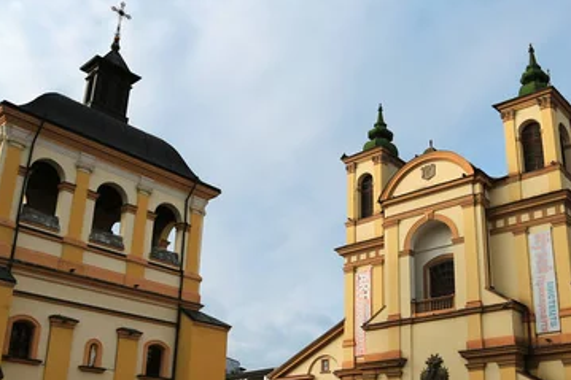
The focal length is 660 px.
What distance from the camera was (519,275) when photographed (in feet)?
92.0

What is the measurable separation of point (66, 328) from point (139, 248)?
4.17m

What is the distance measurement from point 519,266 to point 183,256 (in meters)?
14.4

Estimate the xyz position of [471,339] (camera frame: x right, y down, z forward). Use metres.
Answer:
(7.92, 6.35, 27.21)

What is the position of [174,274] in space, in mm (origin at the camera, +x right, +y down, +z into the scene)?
(-4215, 3234, 25487)

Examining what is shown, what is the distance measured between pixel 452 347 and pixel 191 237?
12072mm

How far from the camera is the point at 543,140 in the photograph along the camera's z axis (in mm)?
29753

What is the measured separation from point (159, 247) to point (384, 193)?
11.9 metres

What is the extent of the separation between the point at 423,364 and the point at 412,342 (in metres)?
1.22

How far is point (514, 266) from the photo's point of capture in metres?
28.4

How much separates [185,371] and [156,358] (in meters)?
1.17

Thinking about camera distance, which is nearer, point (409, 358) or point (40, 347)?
point (40, 347)

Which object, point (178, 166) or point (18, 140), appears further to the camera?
point (178, 166)

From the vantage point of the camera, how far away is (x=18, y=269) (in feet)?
69.6

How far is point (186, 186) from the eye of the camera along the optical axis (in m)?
26.7

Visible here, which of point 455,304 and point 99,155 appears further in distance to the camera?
point 455,304

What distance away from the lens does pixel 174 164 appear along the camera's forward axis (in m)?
27.3

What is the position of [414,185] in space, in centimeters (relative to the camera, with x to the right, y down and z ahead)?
(636, -24, 3227)

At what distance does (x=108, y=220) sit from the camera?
88.1 ft

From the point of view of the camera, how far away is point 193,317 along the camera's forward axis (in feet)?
80.9

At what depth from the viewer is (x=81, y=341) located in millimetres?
21998
